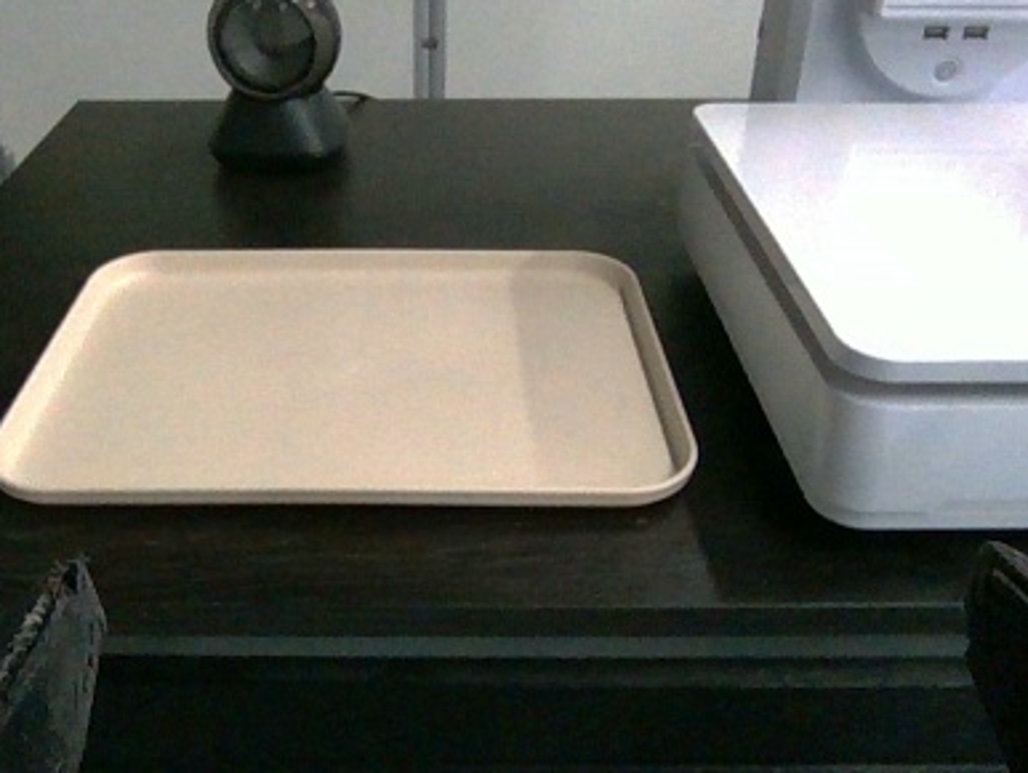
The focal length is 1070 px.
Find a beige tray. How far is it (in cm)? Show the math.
Pixel: (435, 379)
Endpoints: (31, 375), (672, 379)
Span in the image = √((672 - 31)² + (379 - 375)²) = 641 px
Real span ≈ 30.1 cm
Depth = focal length × real span / span in the image = 1070 × 30.1 / 641 = 50.2 cm
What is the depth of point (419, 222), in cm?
67.9
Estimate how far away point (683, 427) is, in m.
0.461
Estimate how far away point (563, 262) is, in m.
0.607
